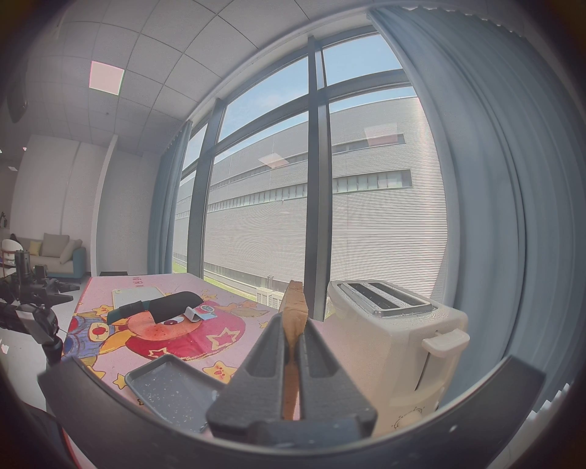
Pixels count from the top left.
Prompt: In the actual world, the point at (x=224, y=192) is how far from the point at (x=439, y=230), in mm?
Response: 1547

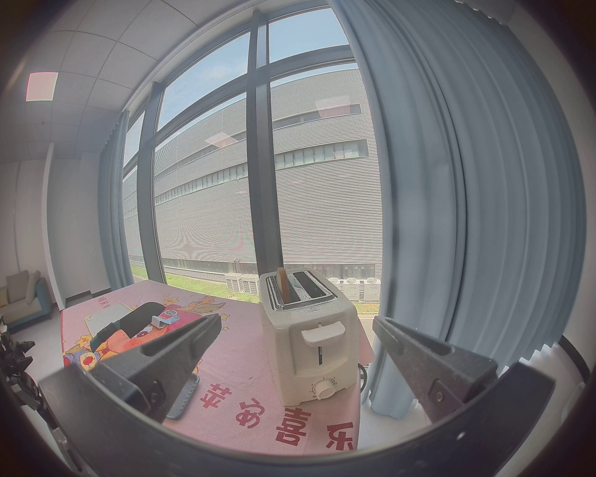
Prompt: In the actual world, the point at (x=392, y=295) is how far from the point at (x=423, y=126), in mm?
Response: 601

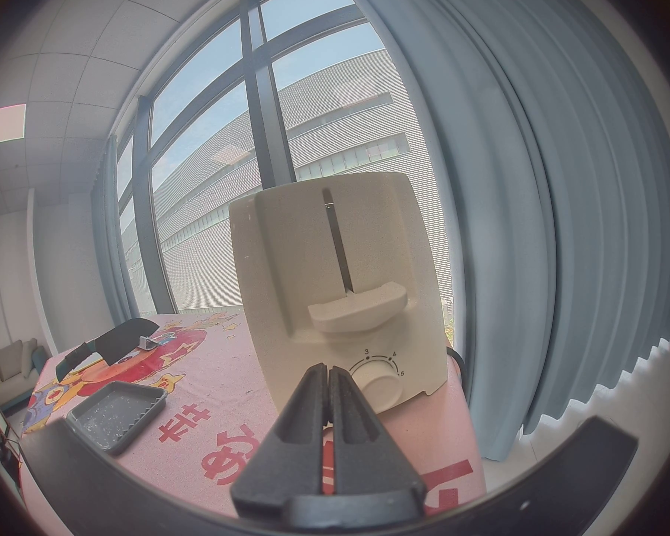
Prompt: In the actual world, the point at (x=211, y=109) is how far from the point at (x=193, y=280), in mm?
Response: 1095

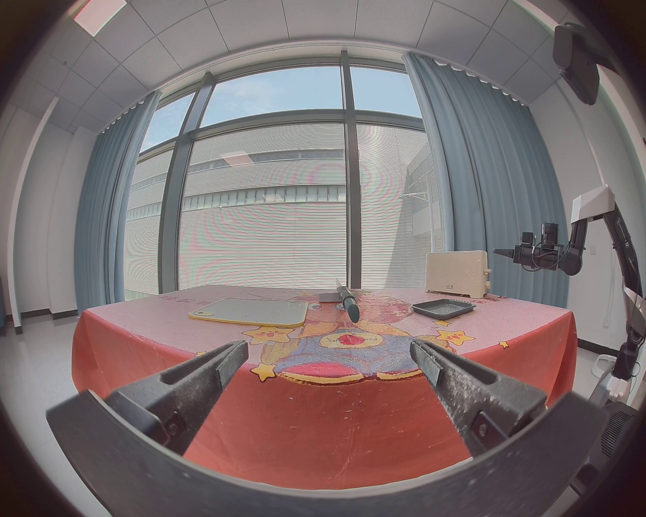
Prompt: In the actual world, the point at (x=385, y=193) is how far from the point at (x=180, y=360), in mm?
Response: 1214

